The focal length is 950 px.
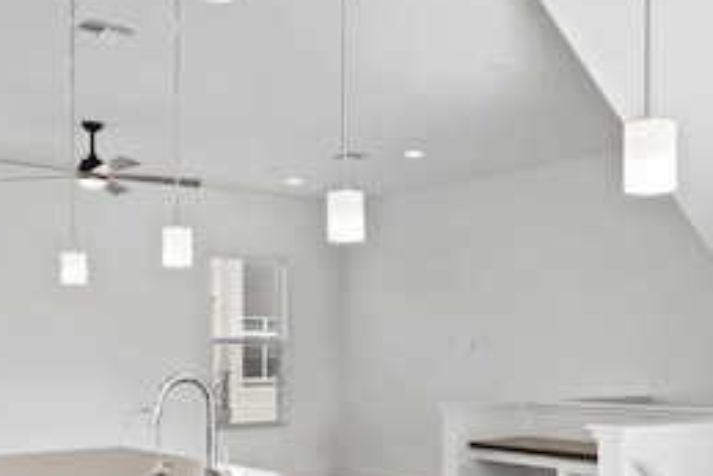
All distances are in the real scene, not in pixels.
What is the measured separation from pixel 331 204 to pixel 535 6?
2.10 meters

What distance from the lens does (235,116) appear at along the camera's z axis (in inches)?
262

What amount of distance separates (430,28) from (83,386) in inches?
193

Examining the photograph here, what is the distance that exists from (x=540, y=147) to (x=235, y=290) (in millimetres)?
3513

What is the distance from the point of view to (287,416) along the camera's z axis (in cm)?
940

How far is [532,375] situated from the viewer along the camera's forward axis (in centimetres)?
776

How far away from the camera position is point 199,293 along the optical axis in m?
9.03

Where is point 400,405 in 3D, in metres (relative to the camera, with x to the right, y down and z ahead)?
(0.44, 1.65, 9.10)

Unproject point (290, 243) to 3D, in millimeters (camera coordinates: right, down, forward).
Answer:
(-647, 81, 9636)

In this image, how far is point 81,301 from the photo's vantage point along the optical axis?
327 inches

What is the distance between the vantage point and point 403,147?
7.38m

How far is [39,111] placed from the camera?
6.54 m

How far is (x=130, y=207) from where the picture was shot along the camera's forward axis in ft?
28.5

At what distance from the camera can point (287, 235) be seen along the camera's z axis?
379 inches

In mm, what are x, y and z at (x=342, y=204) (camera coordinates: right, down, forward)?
(-38, -95, 3006)

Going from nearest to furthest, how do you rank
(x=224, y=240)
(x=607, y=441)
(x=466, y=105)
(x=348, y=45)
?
(x=607, y=441) < (x=348, y=45) < (x=466, y=105) < (x=224, y=240)

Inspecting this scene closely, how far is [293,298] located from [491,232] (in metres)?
2.36

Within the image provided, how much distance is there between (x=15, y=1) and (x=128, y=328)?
14.3 ft

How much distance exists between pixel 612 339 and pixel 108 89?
401 cm

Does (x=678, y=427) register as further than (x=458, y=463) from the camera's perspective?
No

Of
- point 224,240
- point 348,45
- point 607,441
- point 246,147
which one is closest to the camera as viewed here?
point 607,441

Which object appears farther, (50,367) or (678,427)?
(50,367)

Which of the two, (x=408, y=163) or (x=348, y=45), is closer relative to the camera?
(x=348, y=45)
